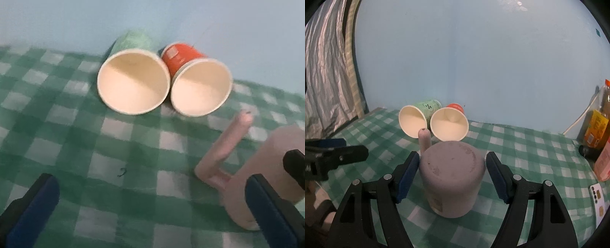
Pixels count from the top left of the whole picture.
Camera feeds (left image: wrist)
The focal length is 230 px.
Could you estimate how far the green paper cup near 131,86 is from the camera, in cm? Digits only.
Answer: 30.9
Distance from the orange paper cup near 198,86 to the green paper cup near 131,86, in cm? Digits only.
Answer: 10.1
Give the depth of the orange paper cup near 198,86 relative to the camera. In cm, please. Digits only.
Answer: 33.4
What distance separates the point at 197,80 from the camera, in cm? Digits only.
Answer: 32.9
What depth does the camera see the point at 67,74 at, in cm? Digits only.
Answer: 32.5
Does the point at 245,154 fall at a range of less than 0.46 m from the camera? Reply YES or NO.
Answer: YES
